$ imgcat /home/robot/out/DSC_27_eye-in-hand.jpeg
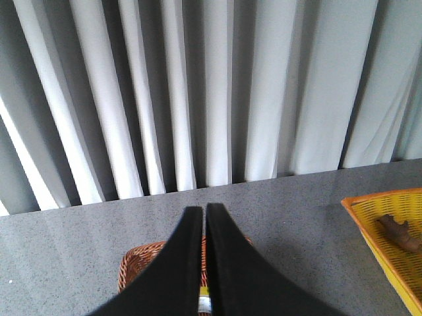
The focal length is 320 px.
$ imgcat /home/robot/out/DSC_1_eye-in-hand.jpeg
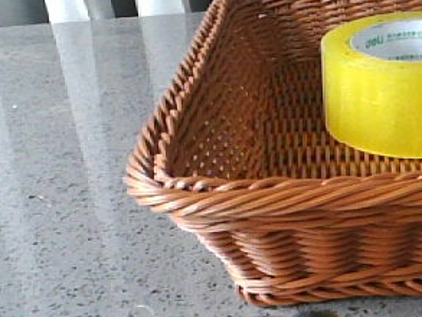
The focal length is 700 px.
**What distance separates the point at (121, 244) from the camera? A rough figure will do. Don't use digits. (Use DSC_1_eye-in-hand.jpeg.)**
Thirty-six centimetres

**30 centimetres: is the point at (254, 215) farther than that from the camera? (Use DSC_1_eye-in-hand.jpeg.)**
No

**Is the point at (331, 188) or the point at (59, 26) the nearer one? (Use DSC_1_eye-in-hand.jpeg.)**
The point at (331, 188)

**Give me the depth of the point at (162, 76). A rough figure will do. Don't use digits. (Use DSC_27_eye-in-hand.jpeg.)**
Sixty-seven centimetres

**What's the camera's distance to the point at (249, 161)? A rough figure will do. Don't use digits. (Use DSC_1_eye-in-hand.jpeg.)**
Thirty-eight centimetres

